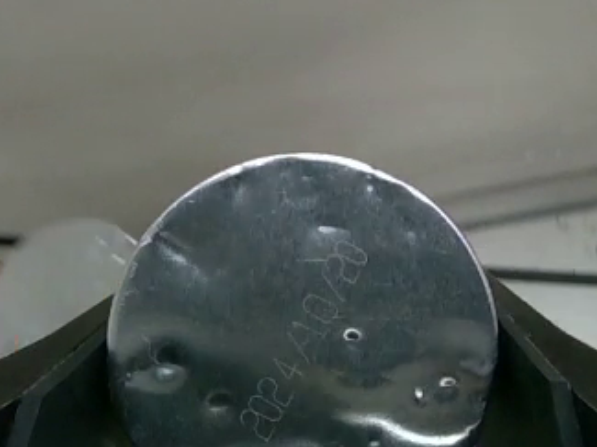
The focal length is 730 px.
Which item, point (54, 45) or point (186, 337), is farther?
point (54, 45)

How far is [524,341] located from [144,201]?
1.417ft

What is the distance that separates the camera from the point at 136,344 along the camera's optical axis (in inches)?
4.09

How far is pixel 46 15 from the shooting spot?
1.112 feet

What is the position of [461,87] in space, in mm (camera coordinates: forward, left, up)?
(439, -101, 84)

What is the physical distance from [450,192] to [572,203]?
0.309ft

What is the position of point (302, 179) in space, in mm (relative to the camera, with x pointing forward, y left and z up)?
(105, -1, 6)

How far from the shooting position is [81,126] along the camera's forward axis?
16.62 inches

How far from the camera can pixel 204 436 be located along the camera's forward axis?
0.102 m

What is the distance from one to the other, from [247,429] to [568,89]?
1.362ft

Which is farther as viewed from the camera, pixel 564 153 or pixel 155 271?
pixel 564 153

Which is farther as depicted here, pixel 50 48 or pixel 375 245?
pixel 50 48

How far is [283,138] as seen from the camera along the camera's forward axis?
1.523 feet

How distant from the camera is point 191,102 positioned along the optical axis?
417 mm

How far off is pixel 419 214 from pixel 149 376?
4.4cm

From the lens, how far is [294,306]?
0.103 m

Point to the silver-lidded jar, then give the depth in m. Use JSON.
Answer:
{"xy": [304, 344], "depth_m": 0.102}

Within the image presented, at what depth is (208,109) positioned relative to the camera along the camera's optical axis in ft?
1.399
